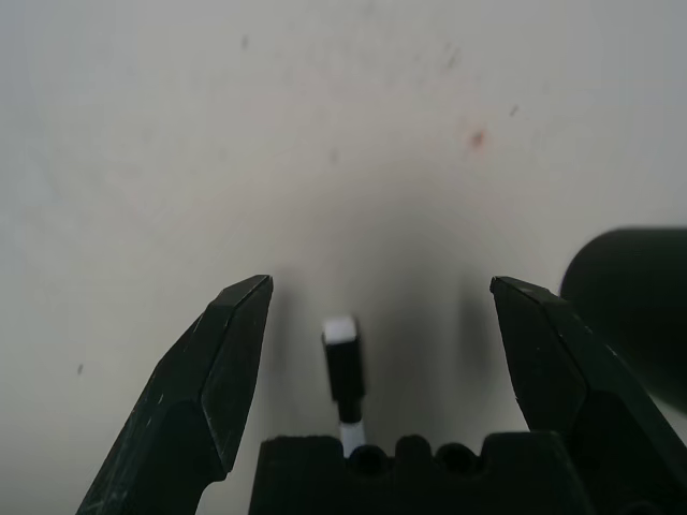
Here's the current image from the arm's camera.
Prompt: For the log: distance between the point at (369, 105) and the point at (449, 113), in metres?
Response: ~0.030 m

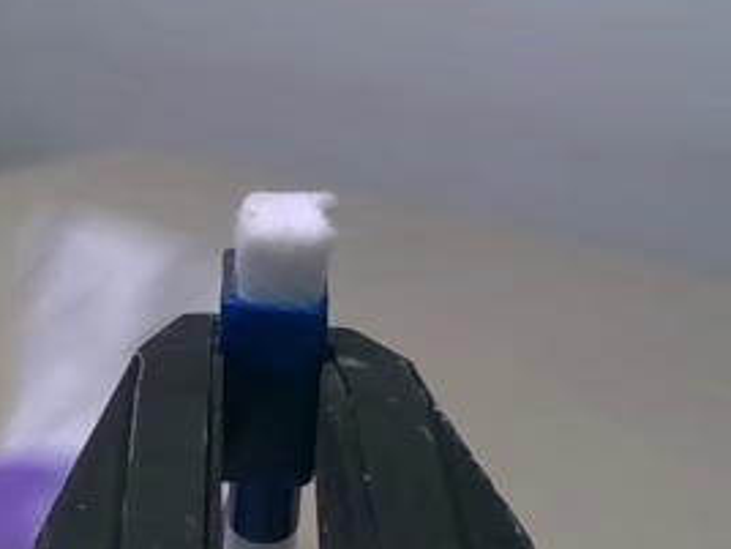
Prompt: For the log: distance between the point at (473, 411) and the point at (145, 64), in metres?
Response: ~0.871 m

